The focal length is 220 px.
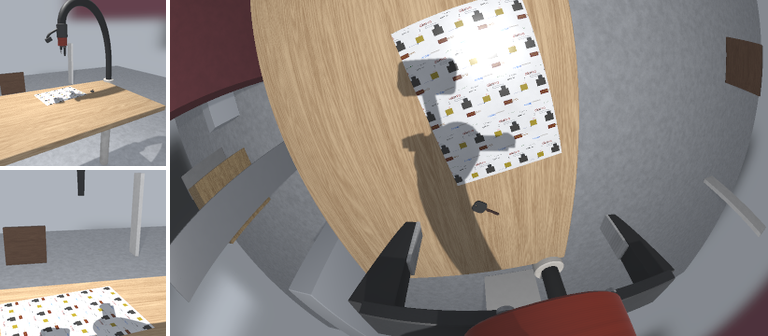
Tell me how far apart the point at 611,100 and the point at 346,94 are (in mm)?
1494

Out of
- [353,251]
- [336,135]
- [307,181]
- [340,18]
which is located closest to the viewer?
[340,18]

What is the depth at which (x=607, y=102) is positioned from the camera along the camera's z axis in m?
1.195

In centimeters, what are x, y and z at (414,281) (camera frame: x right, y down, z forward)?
(-60.3, 125.3, 210.9)

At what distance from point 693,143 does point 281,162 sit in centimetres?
359.8

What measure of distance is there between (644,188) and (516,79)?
6.654 feet

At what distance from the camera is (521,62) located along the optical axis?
12.01 inches

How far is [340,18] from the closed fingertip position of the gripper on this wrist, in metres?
0.397

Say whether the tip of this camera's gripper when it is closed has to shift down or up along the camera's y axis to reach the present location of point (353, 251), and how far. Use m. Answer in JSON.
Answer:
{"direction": "down", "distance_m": 0.206}

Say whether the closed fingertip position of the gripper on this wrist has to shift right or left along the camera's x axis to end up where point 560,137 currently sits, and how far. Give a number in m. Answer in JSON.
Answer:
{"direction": "right", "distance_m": 0.140}

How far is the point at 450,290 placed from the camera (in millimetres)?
2194

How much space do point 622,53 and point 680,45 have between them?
725mm

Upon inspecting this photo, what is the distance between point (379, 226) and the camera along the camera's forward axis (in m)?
0.469

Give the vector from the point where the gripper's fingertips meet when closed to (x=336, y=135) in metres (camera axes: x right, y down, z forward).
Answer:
(-0.281, -0.095, 0.249)

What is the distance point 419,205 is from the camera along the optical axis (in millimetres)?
439

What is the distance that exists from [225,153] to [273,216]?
37.33 inches

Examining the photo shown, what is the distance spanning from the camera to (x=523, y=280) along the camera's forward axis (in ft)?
6.283

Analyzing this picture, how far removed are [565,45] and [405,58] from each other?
0.851 ft

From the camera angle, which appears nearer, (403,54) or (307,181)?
(403,54)

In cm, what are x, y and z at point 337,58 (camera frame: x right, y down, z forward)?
(-22.6, -18.7, 28.8)

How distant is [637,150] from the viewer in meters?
1.371

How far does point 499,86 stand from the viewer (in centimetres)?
32.5

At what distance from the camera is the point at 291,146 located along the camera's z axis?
363 mm

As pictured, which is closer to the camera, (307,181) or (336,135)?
(336,135)

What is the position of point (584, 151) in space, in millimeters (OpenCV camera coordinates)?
(814, -115, 1374)

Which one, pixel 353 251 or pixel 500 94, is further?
pixel 353 251

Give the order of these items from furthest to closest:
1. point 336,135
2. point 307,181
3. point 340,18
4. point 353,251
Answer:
point 353,251
point 307,181
point 336,135
point 340,18
